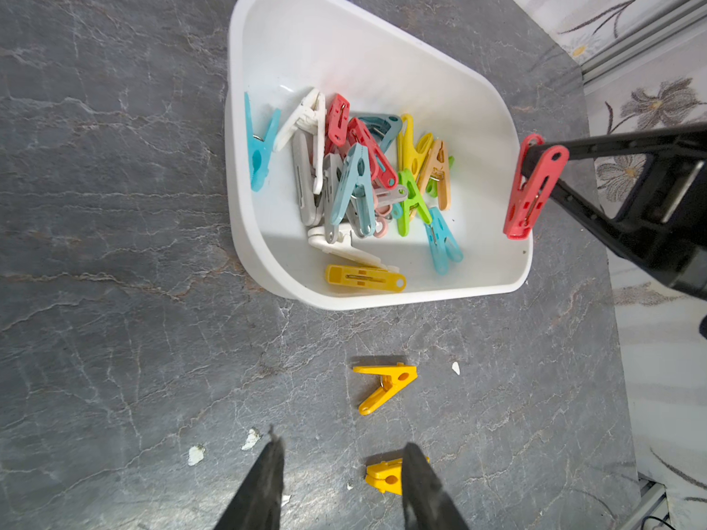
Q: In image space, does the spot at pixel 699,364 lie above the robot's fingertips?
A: Yes
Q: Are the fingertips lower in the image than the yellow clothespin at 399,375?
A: Yes
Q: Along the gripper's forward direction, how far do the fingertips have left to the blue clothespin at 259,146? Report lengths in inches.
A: 6 in
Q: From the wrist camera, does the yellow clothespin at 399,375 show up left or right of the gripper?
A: Right
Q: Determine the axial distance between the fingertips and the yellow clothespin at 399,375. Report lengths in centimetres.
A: 12 cm
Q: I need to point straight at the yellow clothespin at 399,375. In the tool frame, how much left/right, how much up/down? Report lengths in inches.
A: Right 2 in, down 3 in
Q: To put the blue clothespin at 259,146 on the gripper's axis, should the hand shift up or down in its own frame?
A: Up
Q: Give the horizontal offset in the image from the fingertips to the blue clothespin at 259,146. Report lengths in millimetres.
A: Left 49 mm
